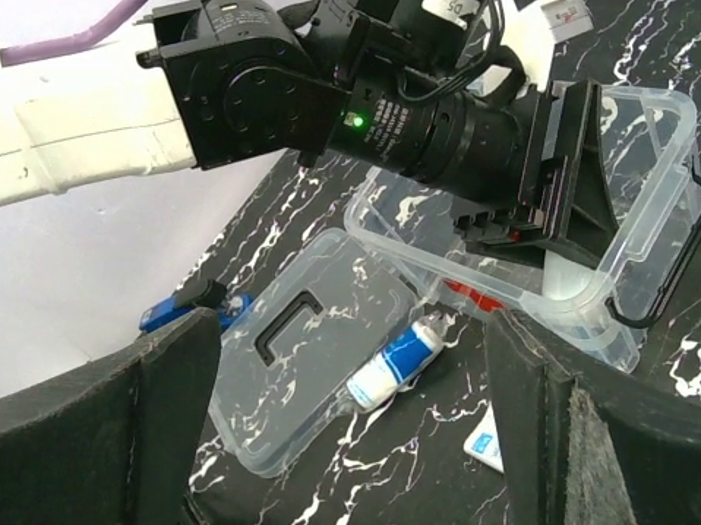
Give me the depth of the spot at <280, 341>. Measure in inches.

23.6 in

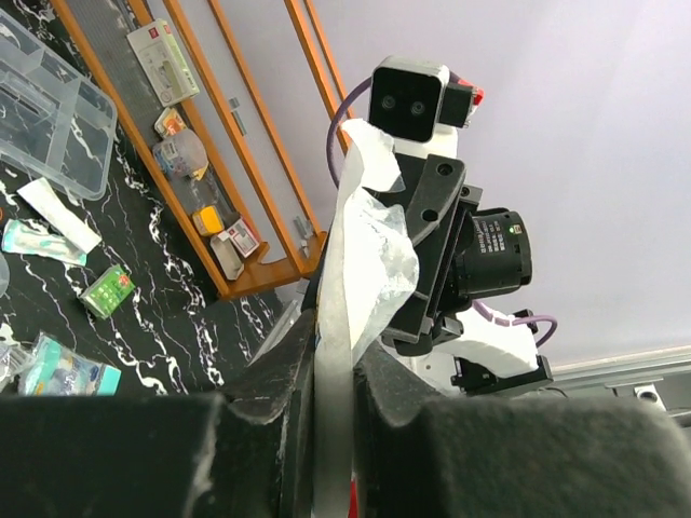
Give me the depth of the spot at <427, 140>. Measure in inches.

10.1 in

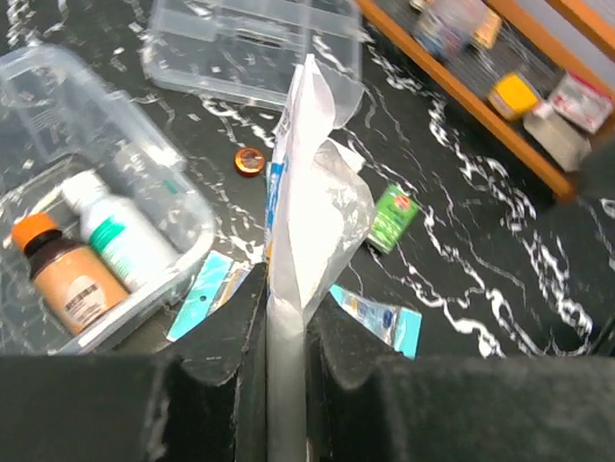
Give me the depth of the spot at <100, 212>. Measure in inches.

12.5 in

